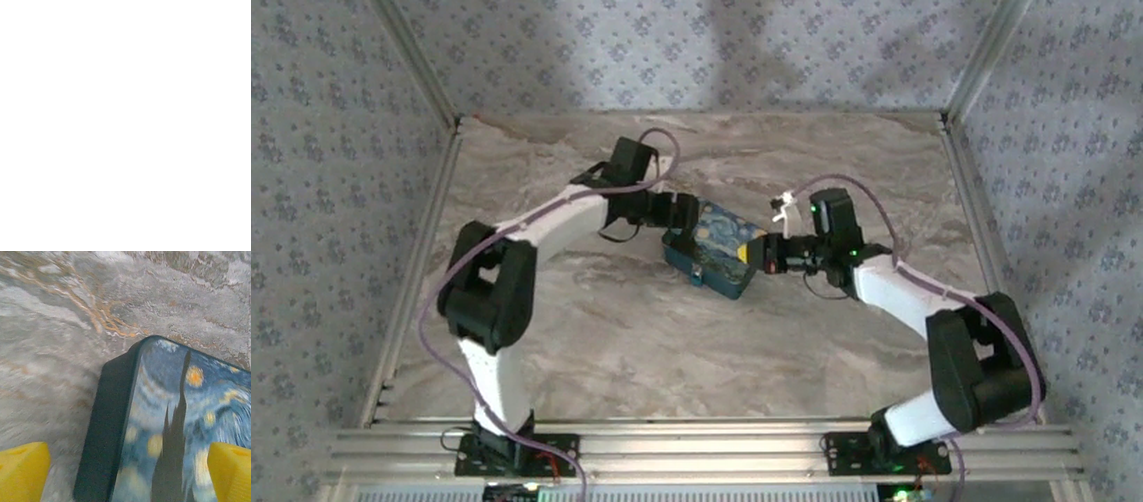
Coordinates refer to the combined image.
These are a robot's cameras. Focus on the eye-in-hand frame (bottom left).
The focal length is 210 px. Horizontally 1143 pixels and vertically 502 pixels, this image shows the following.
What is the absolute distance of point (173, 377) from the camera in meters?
0.12

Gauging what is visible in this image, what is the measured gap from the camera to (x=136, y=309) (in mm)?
199

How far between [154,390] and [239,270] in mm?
252

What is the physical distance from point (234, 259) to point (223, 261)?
0.073ft

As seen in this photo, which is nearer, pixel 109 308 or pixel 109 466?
pixel 109 466

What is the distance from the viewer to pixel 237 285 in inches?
10.34

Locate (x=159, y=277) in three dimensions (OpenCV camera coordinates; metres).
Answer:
(0.035, -0.103, 0.214)

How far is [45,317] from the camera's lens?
0.17m

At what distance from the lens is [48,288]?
0.17 meters

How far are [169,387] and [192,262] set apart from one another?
0.19 m

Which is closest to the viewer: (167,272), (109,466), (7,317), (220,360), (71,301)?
(109,466)

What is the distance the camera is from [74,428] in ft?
0.54

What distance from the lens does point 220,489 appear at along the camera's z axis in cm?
8.3

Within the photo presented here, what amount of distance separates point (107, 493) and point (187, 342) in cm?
17.1

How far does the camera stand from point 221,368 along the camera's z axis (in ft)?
0.44

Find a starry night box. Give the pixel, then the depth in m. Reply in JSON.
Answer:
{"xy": [185, 423], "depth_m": 0.118}

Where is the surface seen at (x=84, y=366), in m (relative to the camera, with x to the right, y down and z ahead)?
(-0.035, -0.008, 0.174)

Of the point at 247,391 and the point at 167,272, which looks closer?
the point at 247,391
